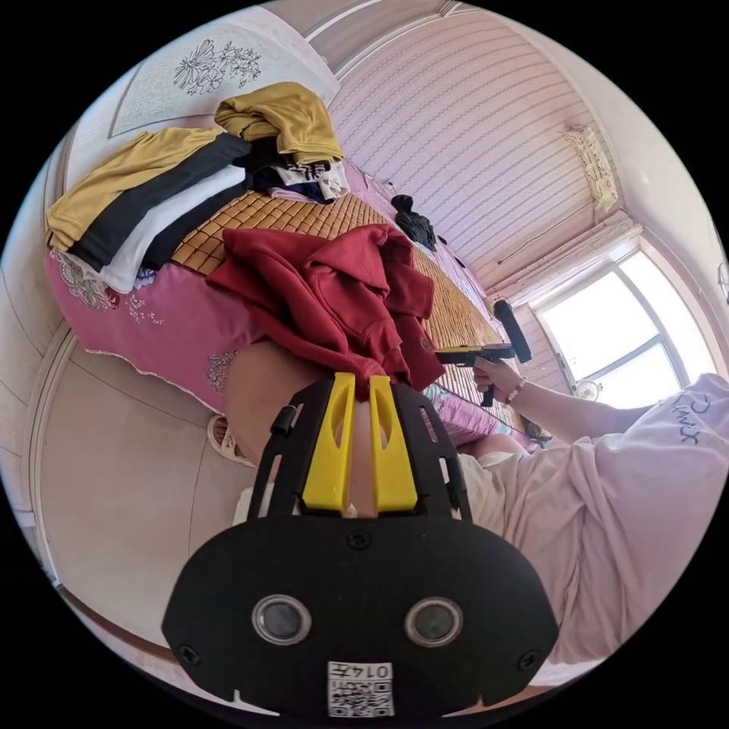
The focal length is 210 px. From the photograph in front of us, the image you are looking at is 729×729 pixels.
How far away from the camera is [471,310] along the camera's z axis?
3.491 ft

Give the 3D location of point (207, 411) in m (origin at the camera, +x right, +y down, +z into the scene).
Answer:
(-0.425, 0.105, 0.467)

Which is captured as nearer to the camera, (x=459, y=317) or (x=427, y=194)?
(x=459, y=317)

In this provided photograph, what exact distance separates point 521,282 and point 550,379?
1.142 m

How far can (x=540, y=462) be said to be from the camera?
0.226m

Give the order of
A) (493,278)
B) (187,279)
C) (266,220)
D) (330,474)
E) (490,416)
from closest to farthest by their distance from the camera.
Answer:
(330,474) < (187,279) < (266,220) < (490,416) < (493,278)

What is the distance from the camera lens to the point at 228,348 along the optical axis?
247 millimetres

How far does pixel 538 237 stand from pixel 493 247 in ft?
1.869

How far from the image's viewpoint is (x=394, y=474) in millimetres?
69

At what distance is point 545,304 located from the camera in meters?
1.864

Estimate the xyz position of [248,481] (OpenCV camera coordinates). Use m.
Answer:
(-0.315, 0.287, 0.470)

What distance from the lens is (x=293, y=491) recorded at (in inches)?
2.40

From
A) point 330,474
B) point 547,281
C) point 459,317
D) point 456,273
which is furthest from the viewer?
point 547,281

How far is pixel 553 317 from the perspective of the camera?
1.792 metres

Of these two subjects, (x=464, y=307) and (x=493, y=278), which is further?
(x=493, y=278)

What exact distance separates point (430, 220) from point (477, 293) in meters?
0.840

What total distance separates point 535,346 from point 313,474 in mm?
2451

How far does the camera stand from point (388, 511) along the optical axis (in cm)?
6.0

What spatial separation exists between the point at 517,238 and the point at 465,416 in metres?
2.334

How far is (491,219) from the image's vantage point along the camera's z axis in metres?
1.561

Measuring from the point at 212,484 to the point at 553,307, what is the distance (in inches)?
118.53

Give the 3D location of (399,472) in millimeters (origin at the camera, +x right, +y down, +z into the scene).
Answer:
(11, 35, 69)

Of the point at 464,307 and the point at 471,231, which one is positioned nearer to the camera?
the point at 464,307
